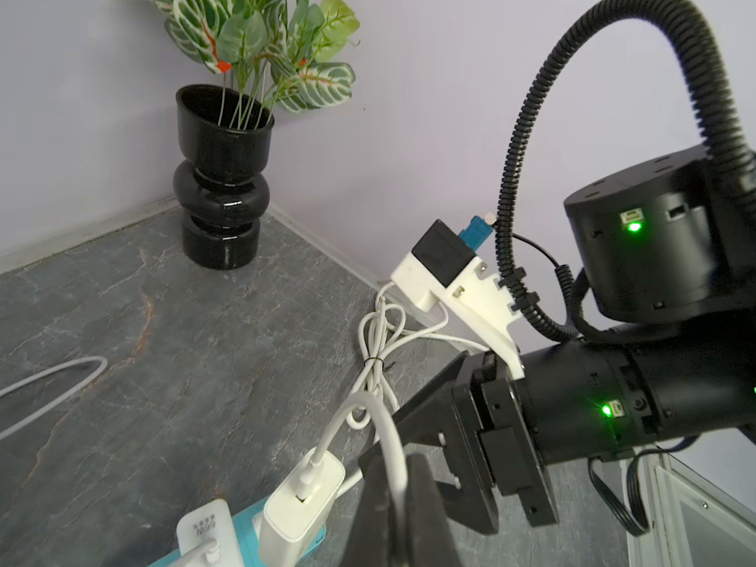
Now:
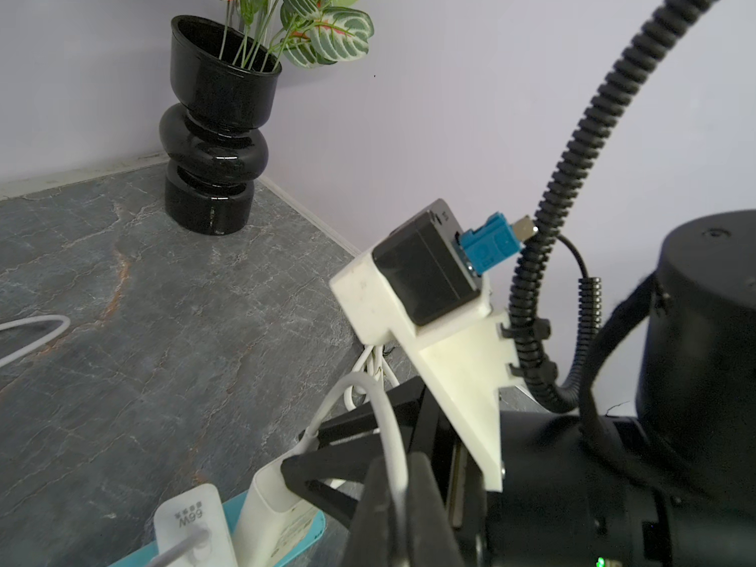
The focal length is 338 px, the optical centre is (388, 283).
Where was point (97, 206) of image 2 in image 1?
[125, 254]
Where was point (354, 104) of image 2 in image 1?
[347, 136]
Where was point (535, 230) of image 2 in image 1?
moved
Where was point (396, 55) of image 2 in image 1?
[382, 90]
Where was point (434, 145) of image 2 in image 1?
[424, 169]
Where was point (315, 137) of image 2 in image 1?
[314, 168]
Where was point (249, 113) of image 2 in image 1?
[248, 165]
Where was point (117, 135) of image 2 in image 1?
[139, 186]
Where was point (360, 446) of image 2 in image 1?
moved
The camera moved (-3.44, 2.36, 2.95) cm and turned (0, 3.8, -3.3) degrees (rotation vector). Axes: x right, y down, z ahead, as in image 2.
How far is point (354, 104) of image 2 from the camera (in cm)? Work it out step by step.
Match in image 1: (347, 136)
Lens distortion: small, but non-square pixels can throw off triangulation
Estimated depth: about 46.3 cm
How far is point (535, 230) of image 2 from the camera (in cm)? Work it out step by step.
Match in image 1: it moved, so can't triangulate
Estimated depth: about 9.8 cm
